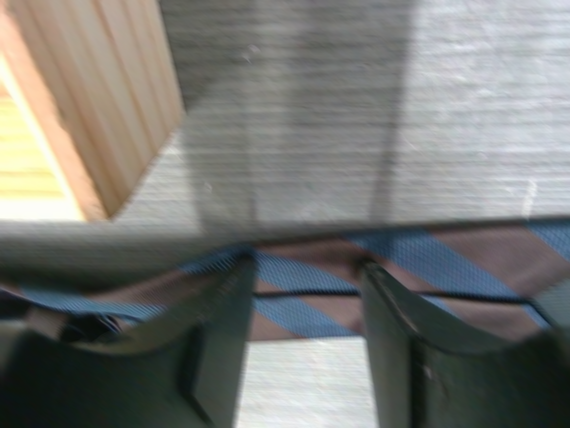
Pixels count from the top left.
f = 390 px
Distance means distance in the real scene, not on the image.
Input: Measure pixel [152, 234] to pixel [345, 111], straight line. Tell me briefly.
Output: About 8.8 cm, straight-line.
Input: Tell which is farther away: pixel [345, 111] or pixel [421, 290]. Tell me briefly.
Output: pixel [421, 290]
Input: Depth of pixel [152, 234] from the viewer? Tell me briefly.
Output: Estimated at 15.0 cm.
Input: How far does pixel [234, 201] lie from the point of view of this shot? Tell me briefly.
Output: It's 13.5 cm away.
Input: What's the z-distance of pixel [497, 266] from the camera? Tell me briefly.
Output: It's roughly 13.2 cm from the lens.
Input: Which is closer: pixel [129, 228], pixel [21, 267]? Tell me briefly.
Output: I'd say pixel [129, 228].
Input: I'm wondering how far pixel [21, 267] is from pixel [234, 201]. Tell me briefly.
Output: 10.7 cm
